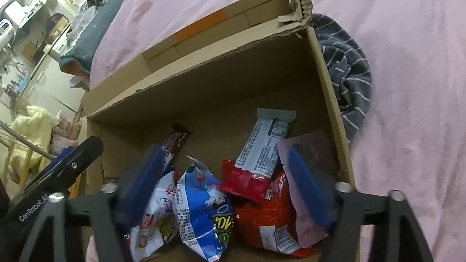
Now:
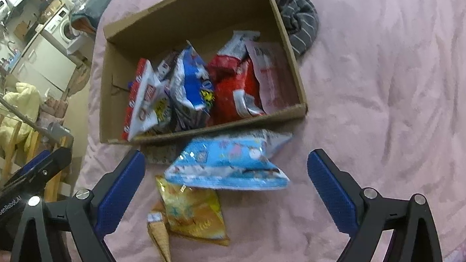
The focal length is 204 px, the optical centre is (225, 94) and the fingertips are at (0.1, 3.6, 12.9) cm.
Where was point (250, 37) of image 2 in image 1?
[283, 126]
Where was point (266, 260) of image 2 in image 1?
out of view
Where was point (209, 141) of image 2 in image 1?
out of view
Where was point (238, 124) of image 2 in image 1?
out of view
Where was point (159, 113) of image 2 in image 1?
[164, 228]
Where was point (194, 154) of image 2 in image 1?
out of view
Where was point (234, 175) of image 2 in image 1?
out of view
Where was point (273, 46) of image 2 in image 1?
[317, 138]
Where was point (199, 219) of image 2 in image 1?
out of view
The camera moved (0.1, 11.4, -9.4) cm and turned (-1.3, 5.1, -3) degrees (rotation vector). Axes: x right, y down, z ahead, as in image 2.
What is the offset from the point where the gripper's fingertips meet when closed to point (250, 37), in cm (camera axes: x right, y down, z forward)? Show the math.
Same point in image 1: (283, 126)
Lens distortion: small
Without the rotation = (283, 126) rotated by (1.3, -5.1, 3) degrees = (262, 123)
Disparity in y = 123 − 37 = 86 px
Pixels from centre = 123 − 94 = 29 px
Depth = (focal length × move down − pixels from centre × move ahead) / disparity = (204 × 11.4 − 29 × (-9.4)) / 86 = (2325.6 − (-272.6)) / 86 = 2598.2 / 86 = 30.2 cm
Right of the camera ≈ 3.8 cm
Down from the camera ≈ -8.7 cm
From the fingertips = (right, down, depth) − fingertips = (3.8, -8.7, 30.2) − (0.1, 3.6, 12.9) = (3.7, -12.3, 17.3) cm
Would the fingertips close on that exact spot? no
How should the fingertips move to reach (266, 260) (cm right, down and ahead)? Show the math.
Same point in image 1: out of view, so can't triangulate
Depth by eye ≈ 16.1 cm
Right of the camera ≈ 4.4 cm
Down from the camera ≈ 17.9 cm
From the fingertips = (right, down, depth) − fingertips = (4.4, 17.9, 16.1) − (0.1, 3.6, 12.9) = (4.3, 14.3, 3.2) cm
Would the fingertips close on that exact spot? no
